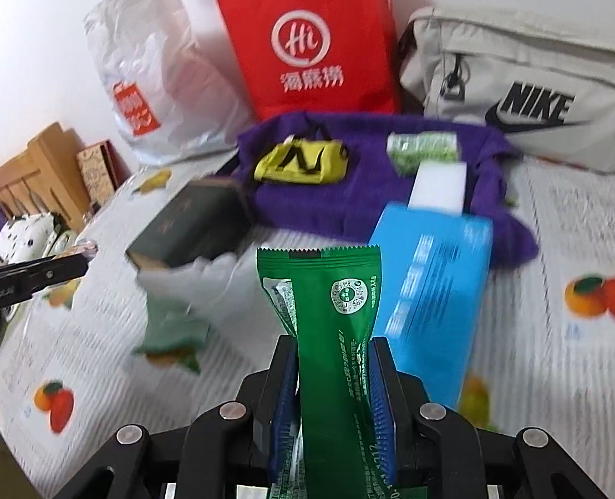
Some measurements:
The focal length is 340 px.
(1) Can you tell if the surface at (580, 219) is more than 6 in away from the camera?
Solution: Yes
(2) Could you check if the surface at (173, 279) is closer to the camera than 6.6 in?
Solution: No
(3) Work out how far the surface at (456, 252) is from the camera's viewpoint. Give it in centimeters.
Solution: 21.3 cm.
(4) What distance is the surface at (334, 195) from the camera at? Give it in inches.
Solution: 15.0 in.
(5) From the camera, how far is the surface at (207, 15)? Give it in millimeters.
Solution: Close to 516 mm.
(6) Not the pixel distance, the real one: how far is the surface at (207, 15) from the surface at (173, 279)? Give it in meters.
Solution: About 0.539 m, straight-line.
